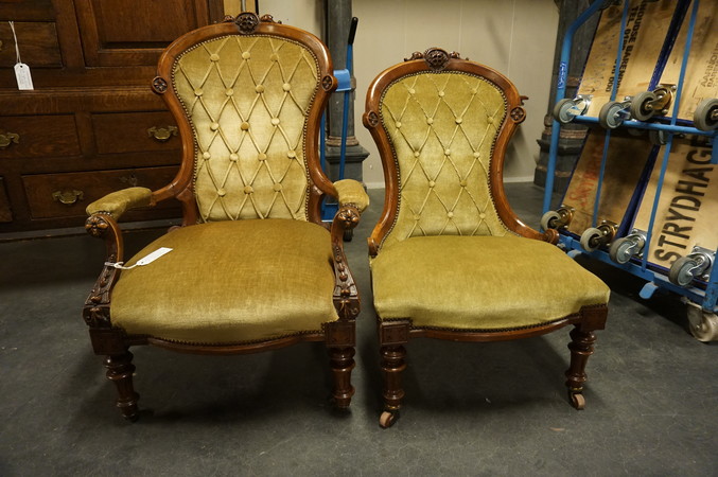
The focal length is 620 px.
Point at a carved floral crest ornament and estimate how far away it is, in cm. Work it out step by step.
Pixel: (435, 57)
Edges: (404, 58), (468, 58)
Apparent size = 468 - 404 = 64 px
True size ≈ 17.9 cm
Distance = focal length * true size / apparent size = 620 * 17.9 / 64 = 173.4 cm
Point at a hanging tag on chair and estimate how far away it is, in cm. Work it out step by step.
Pixel: (141, 260)
Edges: (106, 265), (171, 250)
Apparent size = sqrt((171 - 106)^2 + (265 - 250)^2) = 67 px
True size ≈ 16.3 cm
Distance = focal length * true size / apparent size = 620 * 16.3 / 67 = 150.8 cm
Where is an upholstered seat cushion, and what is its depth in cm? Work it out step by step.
Pixel: (479, 282)
Edges: (373, 280), (607, 286)
Apparent size = sqrt((607 - 373)^2 + (286 - 280)^2) = 234 px
True size ≈ 54.9 cm
Distance = focal length * true size / apparent size = 620 * 54.9 / 234 = 145.5 cm
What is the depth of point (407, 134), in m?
1.763
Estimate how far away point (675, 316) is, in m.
2.094
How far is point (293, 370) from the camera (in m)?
1.812
